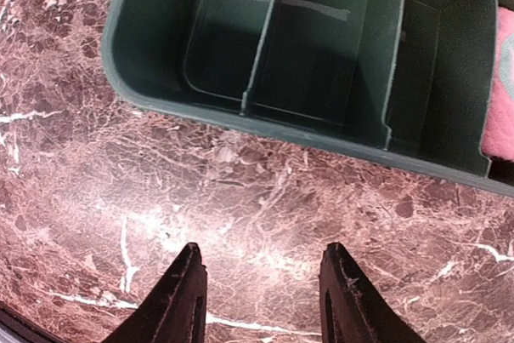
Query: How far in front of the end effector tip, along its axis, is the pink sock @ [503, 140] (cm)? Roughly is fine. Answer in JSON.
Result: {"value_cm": 6}
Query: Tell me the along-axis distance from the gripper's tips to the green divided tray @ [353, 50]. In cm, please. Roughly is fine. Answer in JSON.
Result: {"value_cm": 14}
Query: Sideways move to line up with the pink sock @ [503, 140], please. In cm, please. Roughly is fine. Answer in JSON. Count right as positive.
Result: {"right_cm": 13}
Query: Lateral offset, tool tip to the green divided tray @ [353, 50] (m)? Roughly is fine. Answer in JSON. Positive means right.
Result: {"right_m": 0.06}
